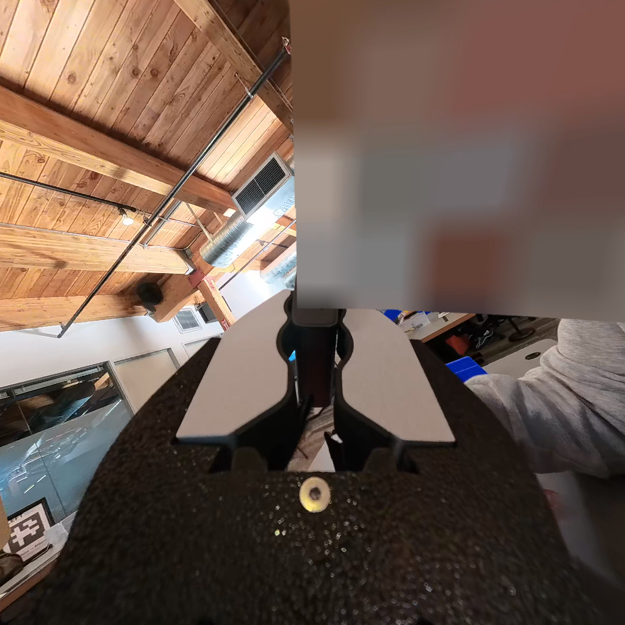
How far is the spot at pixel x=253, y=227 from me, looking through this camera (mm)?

3085 mm

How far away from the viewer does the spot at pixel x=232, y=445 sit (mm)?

62 mm

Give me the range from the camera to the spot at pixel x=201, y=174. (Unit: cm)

308.4 cm

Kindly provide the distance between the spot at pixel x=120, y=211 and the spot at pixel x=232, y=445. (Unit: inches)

137.4 in

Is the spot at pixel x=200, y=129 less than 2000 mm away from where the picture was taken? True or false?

false

